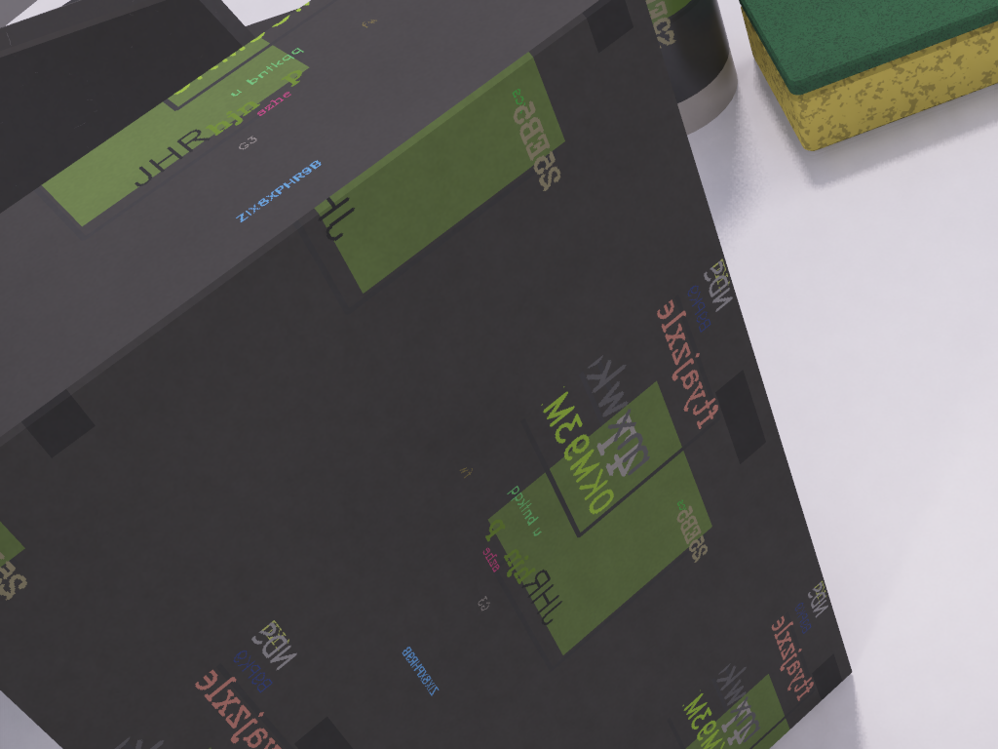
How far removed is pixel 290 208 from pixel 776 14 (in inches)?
13.79

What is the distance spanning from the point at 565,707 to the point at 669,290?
96 millimetres

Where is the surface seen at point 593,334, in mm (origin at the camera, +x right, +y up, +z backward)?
(17, 7, -259)

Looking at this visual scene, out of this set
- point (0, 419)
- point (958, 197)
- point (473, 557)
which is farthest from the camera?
point (958, 197)

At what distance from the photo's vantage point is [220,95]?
0.247 m

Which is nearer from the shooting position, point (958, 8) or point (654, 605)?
point (654, 605)

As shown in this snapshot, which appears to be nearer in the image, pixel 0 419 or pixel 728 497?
pixel 0 419

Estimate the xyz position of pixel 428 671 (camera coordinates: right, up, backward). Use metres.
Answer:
(-0.013, -0.056, -0.274)

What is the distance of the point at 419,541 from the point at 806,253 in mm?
261

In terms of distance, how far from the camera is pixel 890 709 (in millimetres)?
358

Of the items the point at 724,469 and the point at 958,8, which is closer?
the point at 724,469

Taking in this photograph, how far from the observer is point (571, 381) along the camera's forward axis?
26.1 centimetres

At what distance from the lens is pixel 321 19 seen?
254 millimetres

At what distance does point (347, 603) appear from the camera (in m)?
0.253

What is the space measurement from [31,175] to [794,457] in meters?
0.231

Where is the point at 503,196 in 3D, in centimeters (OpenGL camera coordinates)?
(0.1, 2.9, -23.3)

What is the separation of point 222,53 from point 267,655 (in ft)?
0.566

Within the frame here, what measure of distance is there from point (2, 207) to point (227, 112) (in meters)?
0.195

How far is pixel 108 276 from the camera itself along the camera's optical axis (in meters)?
0.220

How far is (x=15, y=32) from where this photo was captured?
343 millimetres

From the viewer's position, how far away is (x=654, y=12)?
50.8 centimetres

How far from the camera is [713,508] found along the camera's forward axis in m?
0.303

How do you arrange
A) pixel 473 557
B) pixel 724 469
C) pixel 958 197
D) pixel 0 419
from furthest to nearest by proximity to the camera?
pixel 958 197
pixel 724 469
pixel 473 557
pixel 0 419
